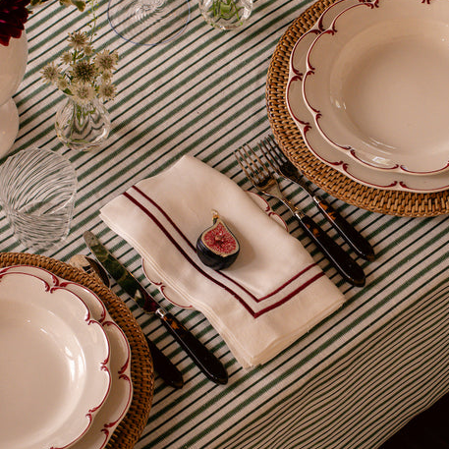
Query: How far does the silver fork at x=300, y=215 extend at its longest, in m?
Result: 0.21
Query: How long is the folded napkin at x=238, y=290 in reality, in m?
Result: 0.24
Query: Determine the length of the silver knife at x=163, y=314. Answer in m.
Result: 0.22
Query: Tell me the distance between the folded napkin at x=238, y=290 and the white ceramic plate at x=401, y=177. Answer in m.
Result: 0.22
Query: Set the gripper width for the folded napkin at x=238, y=290: how wide is it, in m?
Result: 0.13
